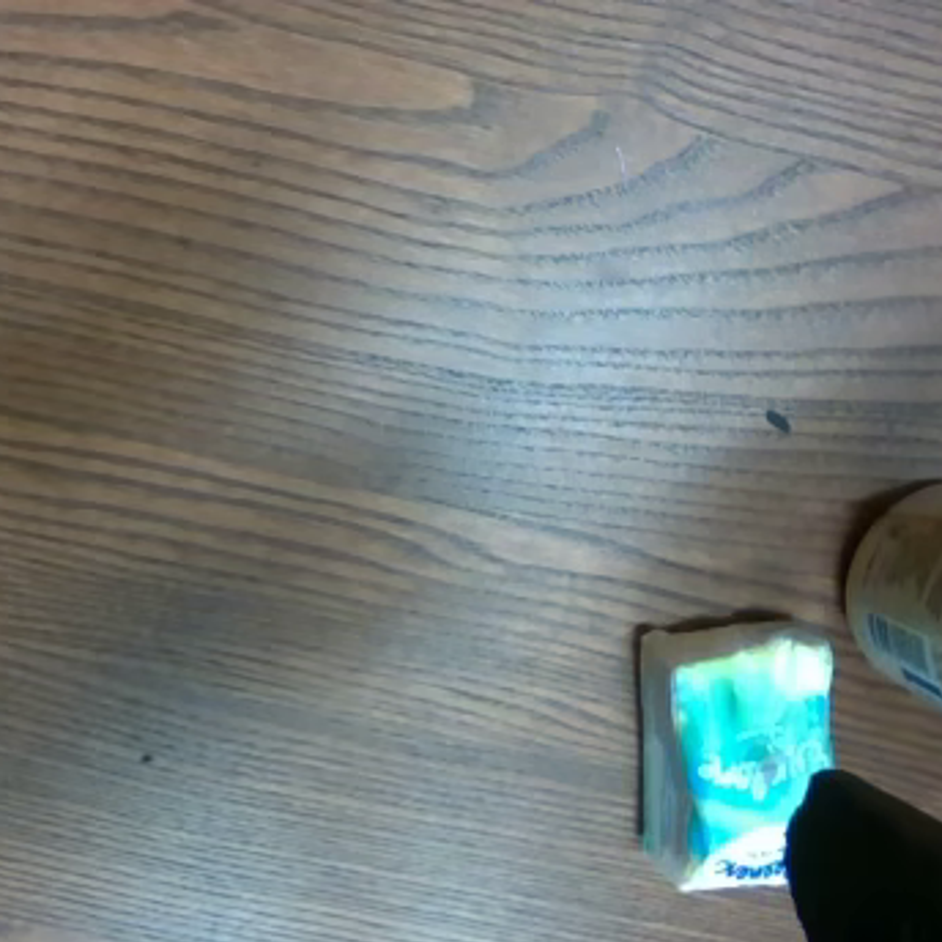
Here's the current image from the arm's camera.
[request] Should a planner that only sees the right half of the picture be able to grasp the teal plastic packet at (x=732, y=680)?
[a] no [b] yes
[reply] [b] yes
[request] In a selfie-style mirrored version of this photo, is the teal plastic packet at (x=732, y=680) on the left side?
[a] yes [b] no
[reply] [a] yes
